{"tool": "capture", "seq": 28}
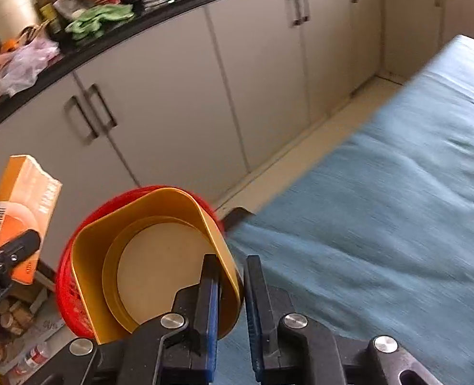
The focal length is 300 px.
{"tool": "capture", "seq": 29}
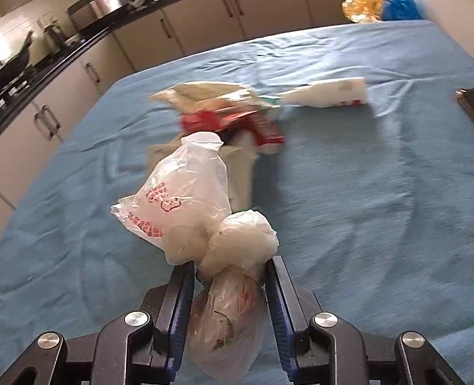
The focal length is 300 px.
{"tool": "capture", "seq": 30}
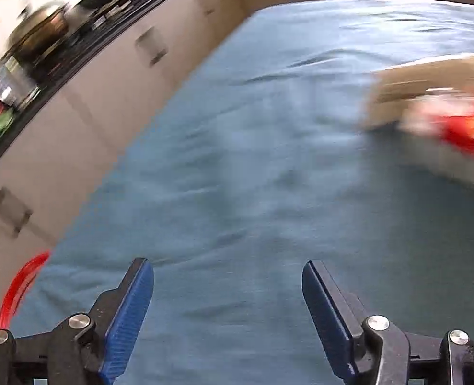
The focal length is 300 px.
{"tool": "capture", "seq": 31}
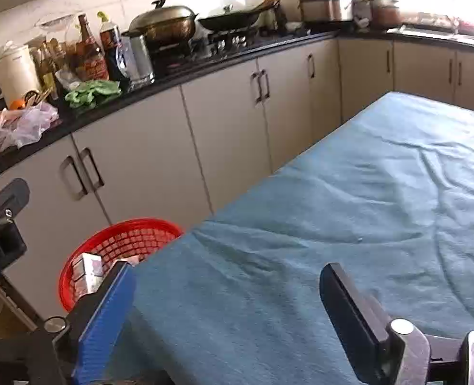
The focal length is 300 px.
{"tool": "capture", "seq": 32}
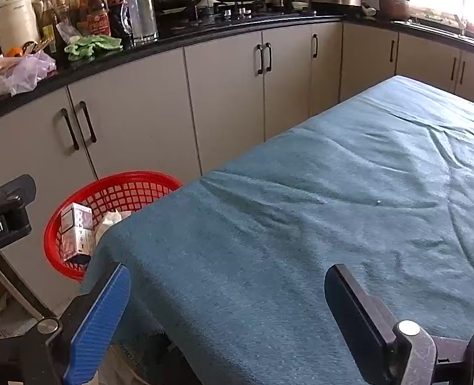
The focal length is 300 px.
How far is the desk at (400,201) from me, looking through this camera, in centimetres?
25.5 centimeters

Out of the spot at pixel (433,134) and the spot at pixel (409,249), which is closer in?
the spot at pixel (409,249)

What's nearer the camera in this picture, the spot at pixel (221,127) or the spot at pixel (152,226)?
the spot at pixel (152,226)

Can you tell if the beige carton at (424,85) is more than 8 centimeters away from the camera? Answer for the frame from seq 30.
yes

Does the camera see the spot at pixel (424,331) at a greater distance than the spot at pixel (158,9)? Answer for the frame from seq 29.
no

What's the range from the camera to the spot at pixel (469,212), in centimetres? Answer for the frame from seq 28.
17.7 centimeters

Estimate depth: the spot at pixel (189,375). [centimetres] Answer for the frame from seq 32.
33.0 centimeters

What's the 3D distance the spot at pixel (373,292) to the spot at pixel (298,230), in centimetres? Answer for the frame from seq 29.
7.4 centimeters

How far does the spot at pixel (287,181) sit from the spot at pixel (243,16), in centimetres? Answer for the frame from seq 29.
136.8 centimeters

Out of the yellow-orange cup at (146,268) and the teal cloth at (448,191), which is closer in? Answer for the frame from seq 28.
the yellow-orange cup

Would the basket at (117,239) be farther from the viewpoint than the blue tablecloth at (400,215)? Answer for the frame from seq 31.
yes

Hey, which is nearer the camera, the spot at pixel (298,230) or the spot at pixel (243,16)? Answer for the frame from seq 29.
the spot at pixel (298,230)

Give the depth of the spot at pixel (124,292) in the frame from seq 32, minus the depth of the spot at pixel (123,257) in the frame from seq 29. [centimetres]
-14.5 centimeters

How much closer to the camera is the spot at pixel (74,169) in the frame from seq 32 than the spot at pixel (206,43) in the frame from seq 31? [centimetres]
58.7 centimeters

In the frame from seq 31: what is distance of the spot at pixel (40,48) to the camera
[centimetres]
76.8 centimeters

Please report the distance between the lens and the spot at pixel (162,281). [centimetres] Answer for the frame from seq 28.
12.0 centimeters

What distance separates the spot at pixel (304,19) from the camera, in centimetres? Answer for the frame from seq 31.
156.1 centimeters

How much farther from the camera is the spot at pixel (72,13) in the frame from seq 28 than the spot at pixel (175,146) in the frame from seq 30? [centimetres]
31.2 centimeters

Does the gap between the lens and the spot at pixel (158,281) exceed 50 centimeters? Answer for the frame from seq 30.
no

